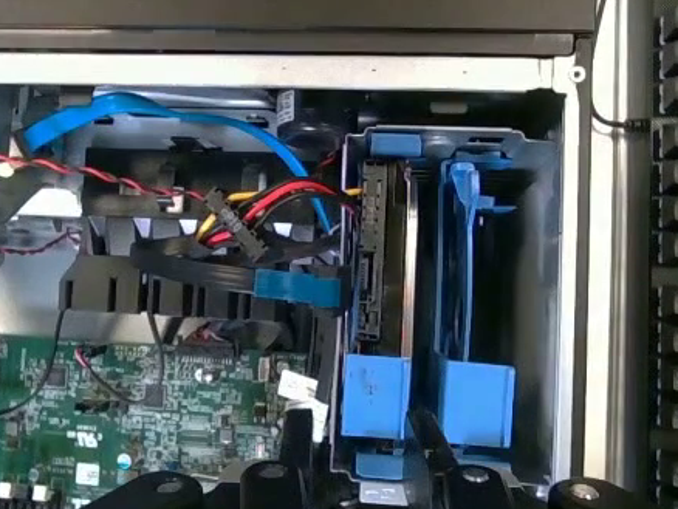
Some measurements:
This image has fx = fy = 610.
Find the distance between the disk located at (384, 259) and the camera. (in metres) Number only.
0.207
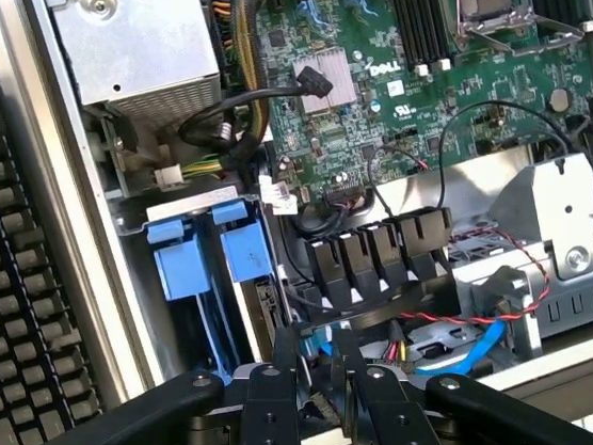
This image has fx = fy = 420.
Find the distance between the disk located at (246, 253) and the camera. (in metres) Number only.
0.208
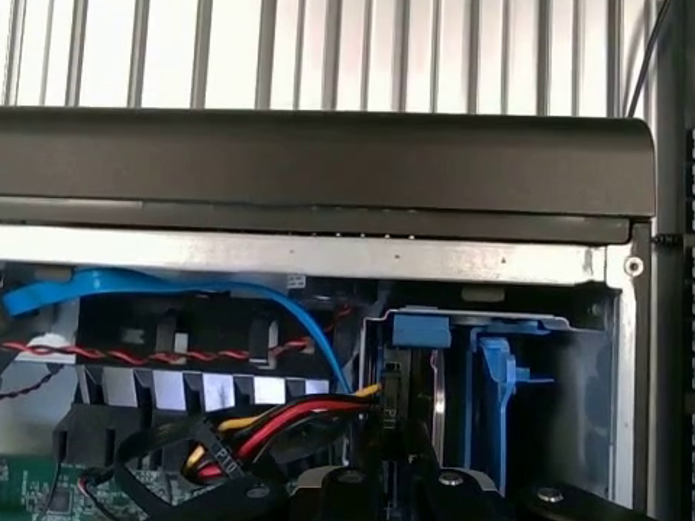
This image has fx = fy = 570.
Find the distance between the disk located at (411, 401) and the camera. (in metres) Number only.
0.168
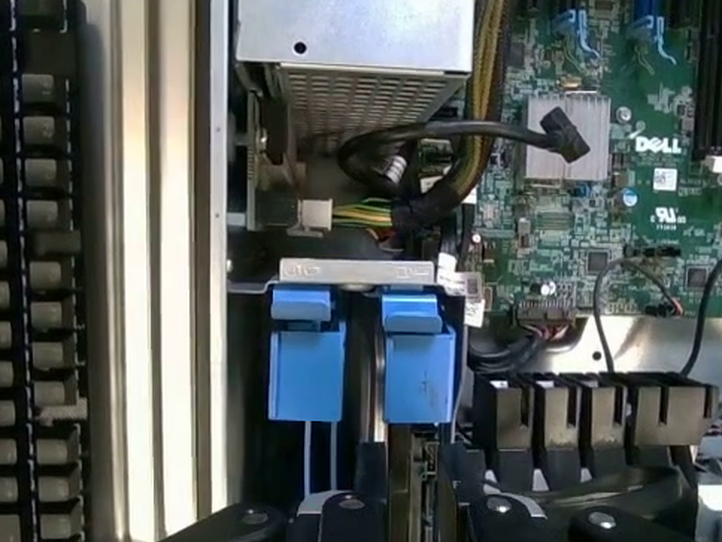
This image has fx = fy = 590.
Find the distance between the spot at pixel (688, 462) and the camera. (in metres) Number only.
0.245
